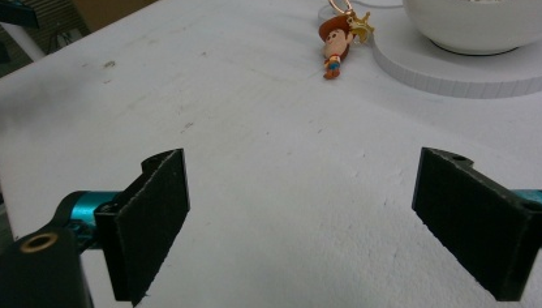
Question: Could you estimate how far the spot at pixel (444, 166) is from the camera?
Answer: ~8.5 centimetres

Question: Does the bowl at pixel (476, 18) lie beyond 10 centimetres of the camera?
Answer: yep

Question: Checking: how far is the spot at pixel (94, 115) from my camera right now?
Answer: ~32.5 centimetres

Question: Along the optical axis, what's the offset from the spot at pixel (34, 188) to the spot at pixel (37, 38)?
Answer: ~178.9 centimetres

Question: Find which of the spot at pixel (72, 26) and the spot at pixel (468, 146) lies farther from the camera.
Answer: the spot at pixel (72, 26)

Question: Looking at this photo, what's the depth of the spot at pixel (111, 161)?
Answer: ~26.2 centimetres

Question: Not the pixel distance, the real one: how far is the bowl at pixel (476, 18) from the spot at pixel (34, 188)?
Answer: ~38.8 centimetres

